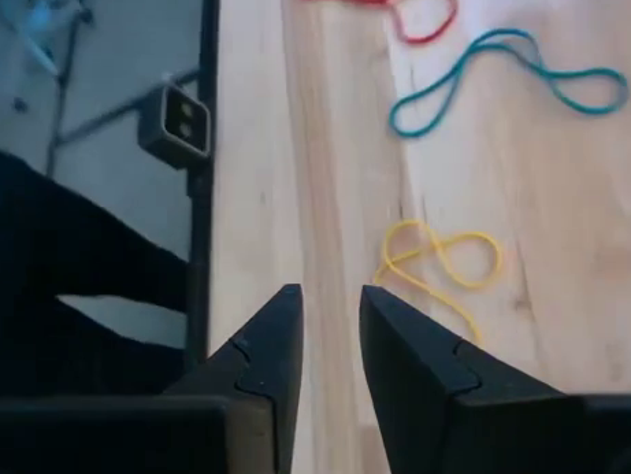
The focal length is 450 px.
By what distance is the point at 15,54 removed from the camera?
2595 mm

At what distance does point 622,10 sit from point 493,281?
5.95 inches

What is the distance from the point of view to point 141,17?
2.04 m

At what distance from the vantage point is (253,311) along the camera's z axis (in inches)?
10.76

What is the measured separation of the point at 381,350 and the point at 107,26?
2582 millimetres

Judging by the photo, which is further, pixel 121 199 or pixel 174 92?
pixel 121 199

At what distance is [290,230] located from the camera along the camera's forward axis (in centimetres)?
27.8

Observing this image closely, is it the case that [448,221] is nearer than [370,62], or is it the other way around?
[448,221]

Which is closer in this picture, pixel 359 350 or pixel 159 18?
pixel 359 350

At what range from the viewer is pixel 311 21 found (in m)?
0.33

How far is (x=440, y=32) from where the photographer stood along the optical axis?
0.27m

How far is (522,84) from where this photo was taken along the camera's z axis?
23.7 centimetres

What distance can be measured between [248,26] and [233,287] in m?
0.22

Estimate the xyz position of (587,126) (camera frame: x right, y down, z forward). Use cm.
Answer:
(13.0, -5.3, 21.6)

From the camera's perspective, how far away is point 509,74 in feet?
0.79

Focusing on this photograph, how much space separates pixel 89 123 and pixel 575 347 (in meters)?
2.18

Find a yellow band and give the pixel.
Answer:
[442,262]

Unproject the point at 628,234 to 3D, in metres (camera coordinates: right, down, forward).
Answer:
(0.134, -0.001, 0.195)
